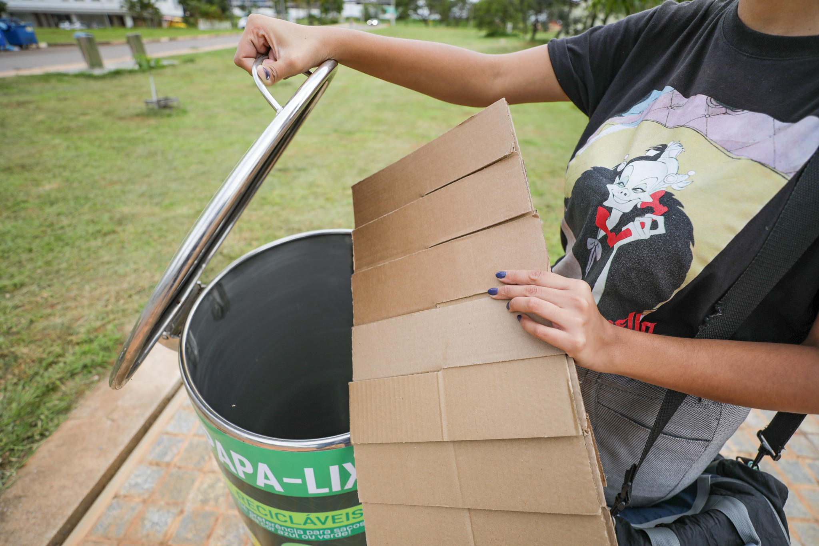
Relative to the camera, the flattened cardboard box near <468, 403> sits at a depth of 58.8cm.
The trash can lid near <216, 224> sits 61.6cm from the camera.
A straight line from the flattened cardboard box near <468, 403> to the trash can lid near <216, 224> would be 38.2cm long.
